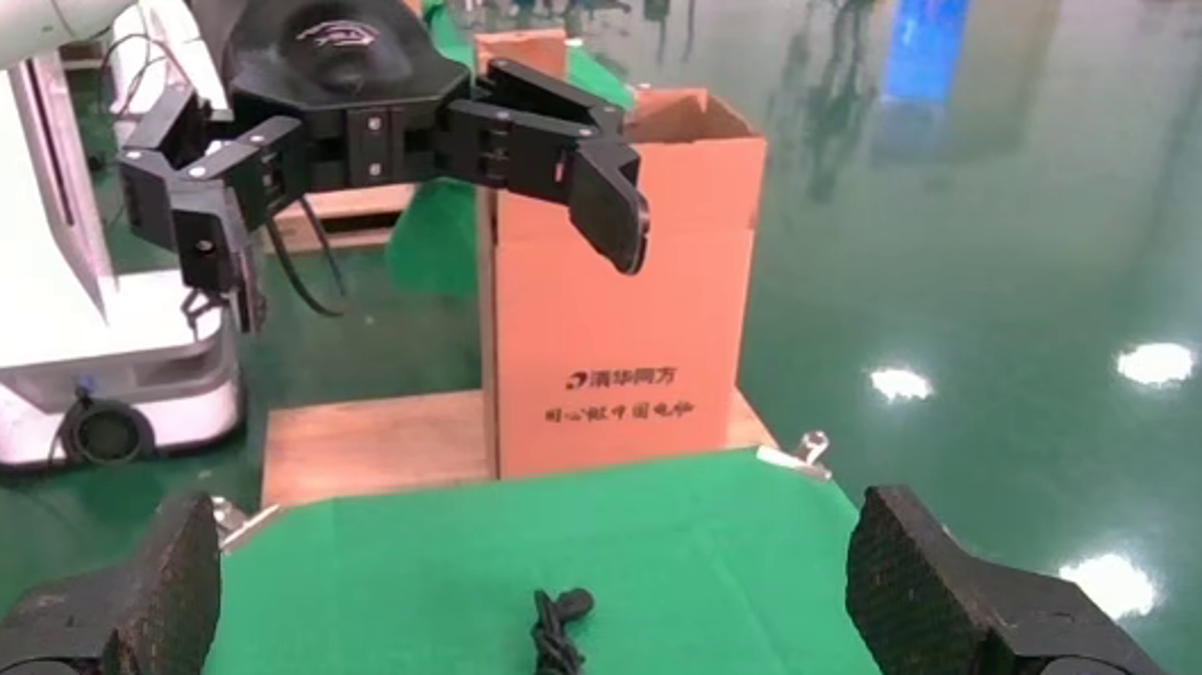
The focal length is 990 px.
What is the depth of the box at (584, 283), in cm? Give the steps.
Real size ≈ 41.3 cm
Edges: (483, 288), (748, 277)
Apparent size = √((748 − 483)² + (288 − 277)²) = 265 px
Distance = focal length × real size / apparent size = 990 × 41.3 / 265 = 154.3 cm
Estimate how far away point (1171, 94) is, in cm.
407.7
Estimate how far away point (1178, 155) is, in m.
3.479
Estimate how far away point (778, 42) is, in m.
4.921
